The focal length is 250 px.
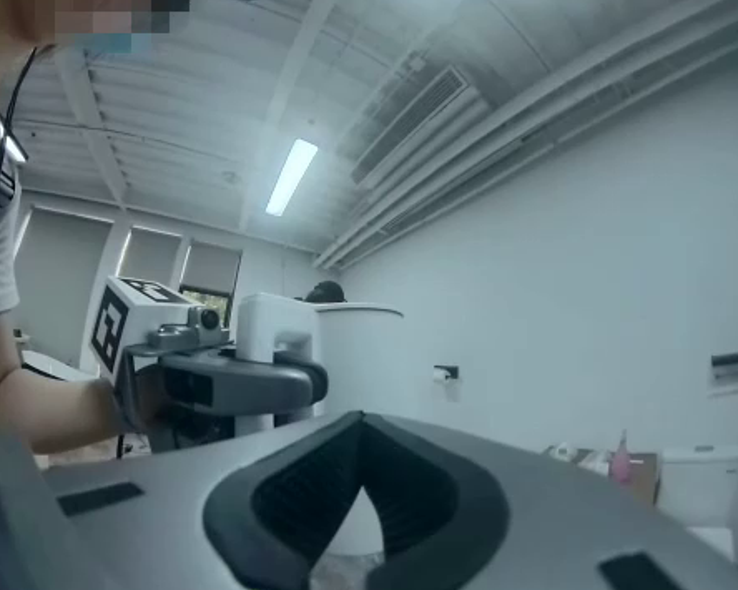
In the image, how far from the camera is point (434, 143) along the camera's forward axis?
1.535m

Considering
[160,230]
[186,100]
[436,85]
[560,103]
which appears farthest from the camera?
[160,230]

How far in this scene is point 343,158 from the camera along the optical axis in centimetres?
202.3

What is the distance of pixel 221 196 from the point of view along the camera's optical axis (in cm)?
247.7

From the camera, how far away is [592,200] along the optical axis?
107.0cm

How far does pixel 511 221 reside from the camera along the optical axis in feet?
5.079

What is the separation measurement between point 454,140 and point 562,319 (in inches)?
52.25

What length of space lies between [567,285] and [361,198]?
2047 millimetres

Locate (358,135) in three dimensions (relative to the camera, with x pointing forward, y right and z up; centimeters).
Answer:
(178.5, -9.4, 125.9)

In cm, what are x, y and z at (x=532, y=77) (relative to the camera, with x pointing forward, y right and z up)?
(110.5, 102.7, 139.1)

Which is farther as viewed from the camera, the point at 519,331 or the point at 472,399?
the point at 472,399

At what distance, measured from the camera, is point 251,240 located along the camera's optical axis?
3.309 m

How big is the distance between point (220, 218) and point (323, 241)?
1379mm

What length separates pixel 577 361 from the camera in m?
1.059

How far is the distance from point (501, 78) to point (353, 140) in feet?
3.851

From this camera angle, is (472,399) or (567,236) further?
(472,399)

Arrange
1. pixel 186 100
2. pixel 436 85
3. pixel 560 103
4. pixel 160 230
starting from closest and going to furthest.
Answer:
pixel 560 103
pixel 436 85
pixel 186 100
pixel 160 230

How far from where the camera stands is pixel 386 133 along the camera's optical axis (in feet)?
5.299

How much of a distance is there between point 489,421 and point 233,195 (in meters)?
3.135

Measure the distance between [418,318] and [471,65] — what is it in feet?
6.378

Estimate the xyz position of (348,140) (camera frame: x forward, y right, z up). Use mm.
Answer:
(1830, -176, 1242)

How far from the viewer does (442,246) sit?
2096 mm

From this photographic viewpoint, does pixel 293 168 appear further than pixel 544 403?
Yes
